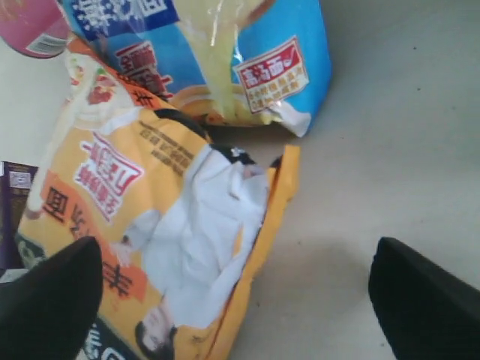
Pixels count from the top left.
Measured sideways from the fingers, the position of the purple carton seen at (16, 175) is 16 centimetres left.
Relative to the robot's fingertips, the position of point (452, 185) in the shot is higher.
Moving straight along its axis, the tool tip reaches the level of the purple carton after 15 centimetres.
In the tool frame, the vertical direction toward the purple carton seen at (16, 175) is down.
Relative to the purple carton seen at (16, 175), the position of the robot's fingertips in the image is lower.
